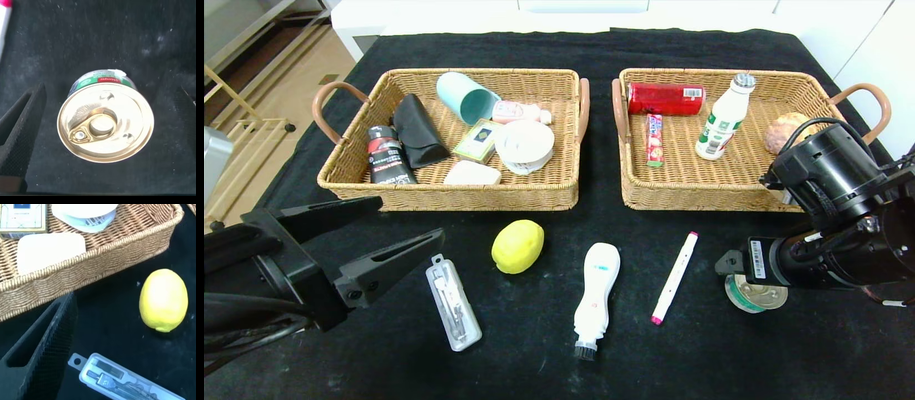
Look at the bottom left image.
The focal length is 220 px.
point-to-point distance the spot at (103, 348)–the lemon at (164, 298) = 9.9cm
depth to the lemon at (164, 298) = 24.4cm
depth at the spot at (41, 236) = 30.5cm
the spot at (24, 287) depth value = 25.2cm
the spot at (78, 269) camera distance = 27.1cm
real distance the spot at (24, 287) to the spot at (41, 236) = 8.9cm
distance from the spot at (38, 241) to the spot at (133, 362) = 19.8cm
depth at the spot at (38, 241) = 30.2cm
